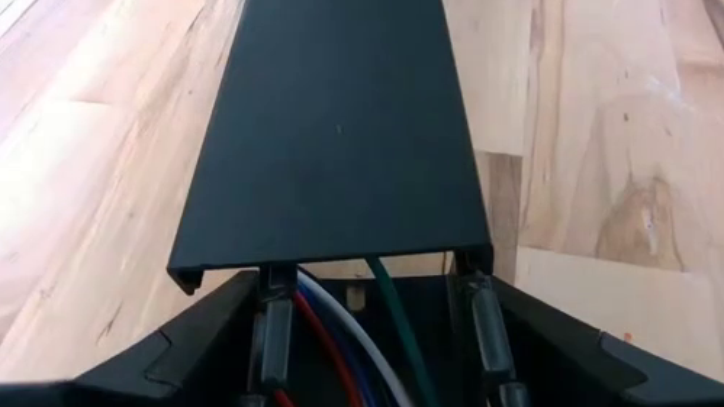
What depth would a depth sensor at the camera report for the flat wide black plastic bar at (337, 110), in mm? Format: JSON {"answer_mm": 100}
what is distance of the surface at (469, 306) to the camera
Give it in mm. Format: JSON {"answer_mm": 87}
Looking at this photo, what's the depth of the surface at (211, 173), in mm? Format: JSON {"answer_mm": 93}
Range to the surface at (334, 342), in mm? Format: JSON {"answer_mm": 106}
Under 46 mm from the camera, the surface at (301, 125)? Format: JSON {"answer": false}
